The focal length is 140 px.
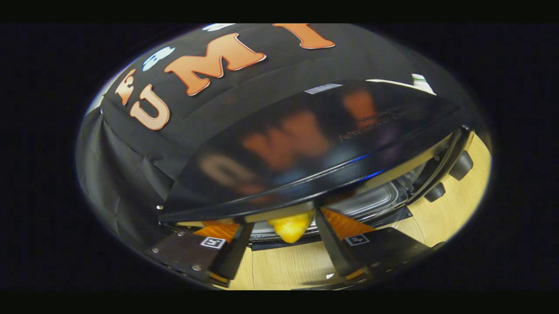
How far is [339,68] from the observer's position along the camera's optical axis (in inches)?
19.47

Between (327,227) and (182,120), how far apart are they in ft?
2.632

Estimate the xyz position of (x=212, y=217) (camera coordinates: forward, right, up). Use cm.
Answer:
(9.5, -5.5, -5.0)

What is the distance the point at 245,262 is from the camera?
22.5 centimetres

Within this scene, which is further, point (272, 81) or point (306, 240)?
point (272, 81)

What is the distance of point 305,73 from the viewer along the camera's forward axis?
0.516m

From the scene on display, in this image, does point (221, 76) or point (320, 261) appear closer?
point (320, 261)

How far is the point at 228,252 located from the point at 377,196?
0.595 ft

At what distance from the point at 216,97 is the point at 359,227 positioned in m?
0.710

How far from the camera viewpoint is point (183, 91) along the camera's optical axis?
1.530ft

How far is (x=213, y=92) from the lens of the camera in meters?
0.522

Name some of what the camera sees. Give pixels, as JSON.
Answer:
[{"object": "black toaster oven", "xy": [305, 144]}, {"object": "light wooden table", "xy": [454, 209]}]

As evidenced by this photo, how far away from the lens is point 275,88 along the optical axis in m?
0.560

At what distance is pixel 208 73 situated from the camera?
436mm

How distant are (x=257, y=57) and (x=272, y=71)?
4.20 inches

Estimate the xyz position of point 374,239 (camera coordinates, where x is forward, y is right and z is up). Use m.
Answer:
(0.060, 0.055, -0.053)

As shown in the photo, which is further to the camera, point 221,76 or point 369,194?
point 221,76

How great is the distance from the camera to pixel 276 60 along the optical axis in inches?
18.12
